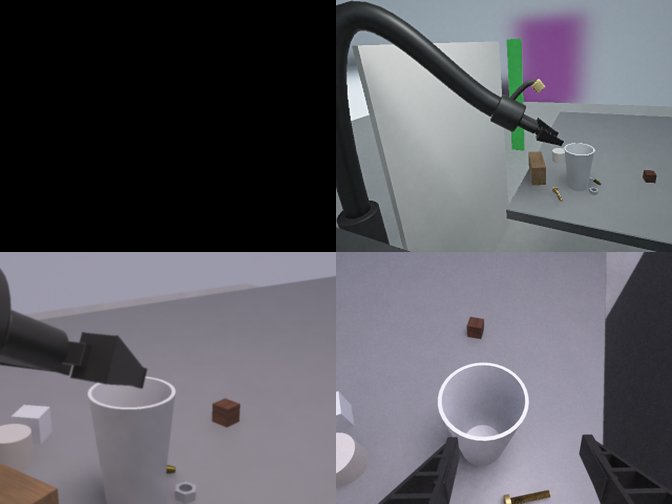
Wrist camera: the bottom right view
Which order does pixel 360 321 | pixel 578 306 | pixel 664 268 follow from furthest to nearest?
pixel 664 268 → pixel 578 306 → pixel 360 321

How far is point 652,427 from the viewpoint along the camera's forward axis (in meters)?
0.785

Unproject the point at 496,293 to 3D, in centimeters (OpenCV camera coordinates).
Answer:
(-1.6, -18.2, 47.3)

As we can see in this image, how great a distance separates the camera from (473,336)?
0.382 meters

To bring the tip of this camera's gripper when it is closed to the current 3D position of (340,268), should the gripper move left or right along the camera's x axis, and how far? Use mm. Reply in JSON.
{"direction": "left", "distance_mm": 365}

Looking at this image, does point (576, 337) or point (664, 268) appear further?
point (664, 268)

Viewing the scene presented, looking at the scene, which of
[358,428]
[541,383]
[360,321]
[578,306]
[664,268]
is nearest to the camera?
[358,428]

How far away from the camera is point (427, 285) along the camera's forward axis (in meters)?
0.467

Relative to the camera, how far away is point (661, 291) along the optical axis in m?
1.008

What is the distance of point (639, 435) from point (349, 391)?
0.945 meters

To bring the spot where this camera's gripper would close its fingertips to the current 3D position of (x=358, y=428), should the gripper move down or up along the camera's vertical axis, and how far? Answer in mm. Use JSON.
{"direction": "down", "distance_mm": 24}

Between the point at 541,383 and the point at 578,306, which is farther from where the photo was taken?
the point at 578,306

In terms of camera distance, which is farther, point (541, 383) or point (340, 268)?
point (340, 268)

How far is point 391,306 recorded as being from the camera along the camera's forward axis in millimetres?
415

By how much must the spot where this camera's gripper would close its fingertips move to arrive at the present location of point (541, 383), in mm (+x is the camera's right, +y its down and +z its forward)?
(49, -29, 216)

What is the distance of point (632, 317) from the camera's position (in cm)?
126.0

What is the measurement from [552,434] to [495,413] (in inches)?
3.41

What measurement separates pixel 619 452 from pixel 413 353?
96.3cm

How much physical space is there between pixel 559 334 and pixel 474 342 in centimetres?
15.9

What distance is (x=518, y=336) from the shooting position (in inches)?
15.68

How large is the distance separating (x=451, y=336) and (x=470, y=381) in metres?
0.192

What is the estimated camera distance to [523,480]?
0.833 feet

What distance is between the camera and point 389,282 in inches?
18.15

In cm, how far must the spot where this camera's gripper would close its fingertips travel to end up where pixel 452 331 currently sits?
31.0

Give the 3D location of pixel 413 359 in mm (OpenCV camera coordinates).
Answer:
(-143, -29, 344)

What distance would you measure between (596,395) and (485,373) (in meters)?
0.204

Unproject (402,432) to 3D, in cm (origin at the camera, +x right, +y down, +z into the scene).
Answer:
(-12.7, 6.9, 27.3)
